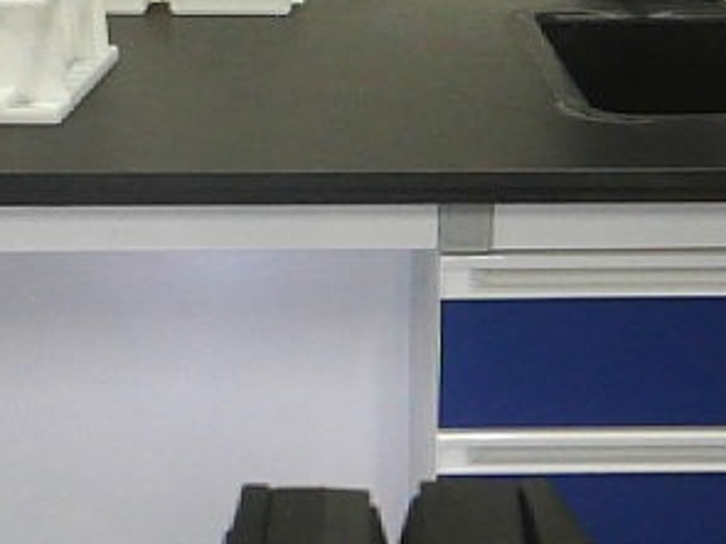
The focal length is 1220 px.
Operator: Out of the spot at (222, 84) and the spot at (714, 48), which one is the farther away?
Robot: The spot at (714, 48).
Operator: Estimate depth: the rack at (23, 43). In m, please.
Robot: 0.942m.
Operator: Which has the lower depth value, the spot at (498, 171) or the spot at (618, 104)?
Robot: The spot at (498, 171).
Operator: Let me check the distance from the spot at (173, 178) to the rack at (23, 43). In m, please.
Robot: 0.209m.
Operator: Of the two, the spot at (173, 178) and the spot at (79, 505), which one is farther back?
Robot: The spot at (79, 505).
Operator: does the spot at (682, 291) sit further than 0.6m away from the lens
Robot: Yes.
Operator: How much is the distance from the spot at (714, 48) to the spot at (222, 84) in m?
Robot: 0.585m.
Operator: Can you measure the spot at (79, 505) to the spot at (498, 171) in m?
Robot: 0.761m.
